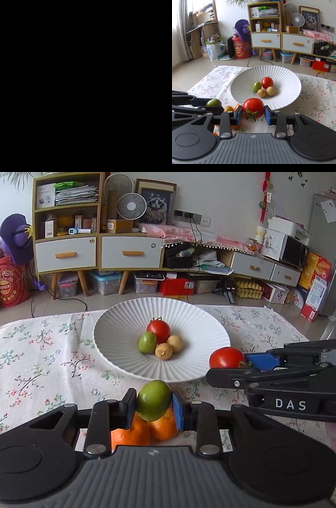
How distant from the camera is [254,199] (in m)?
1.25

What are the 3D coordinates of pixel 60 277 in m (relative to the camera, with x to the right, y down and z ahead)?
(-0.661, -0.403, 1.030)

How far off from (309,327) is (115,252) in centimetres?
172.5

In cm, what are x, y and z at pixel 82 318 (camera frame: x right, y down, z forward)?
(-17.2, -4.6, 36.1)

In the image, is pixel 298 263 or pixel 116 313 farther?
pixel 298 263

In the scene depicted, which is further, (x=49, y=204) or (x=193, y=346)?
(x=49, y=204)

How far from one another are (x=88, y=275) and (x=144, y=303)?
0.95 m

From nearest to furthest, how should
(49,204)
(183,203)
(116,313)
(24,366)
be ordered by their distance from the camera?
(24,366)
(116,313)
(49,204)
(183,203)

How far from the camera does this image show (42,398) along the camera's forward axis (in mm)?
206

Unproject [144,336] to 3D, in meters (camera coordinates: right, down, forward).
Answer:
(-0.034, -0.005, 0.283)

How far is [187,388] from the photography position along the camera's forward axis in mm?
261

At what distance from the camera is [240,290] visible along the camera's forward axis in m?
1.48

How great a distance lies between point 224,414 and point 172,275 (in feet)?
4.06

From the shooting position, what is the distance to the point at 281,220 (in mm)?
1245

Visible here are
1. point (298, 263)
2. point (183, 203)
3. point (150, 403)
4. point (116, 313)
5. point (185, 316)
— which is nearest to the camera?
point (150, 403)

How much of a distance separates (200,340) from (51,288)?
1.13 meters

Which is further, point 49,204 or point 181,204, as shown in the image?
point 181,204

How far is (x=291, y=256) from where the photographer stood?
1368mm

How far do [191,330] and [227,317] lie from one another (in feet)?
0.53

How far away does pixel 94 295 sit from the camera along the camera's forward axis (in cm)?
115.3

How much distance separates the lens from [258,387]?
0.350 ft

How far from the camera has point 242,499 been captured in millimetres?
36

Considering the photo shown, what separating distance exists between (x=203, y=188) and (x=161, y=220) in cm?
44.7
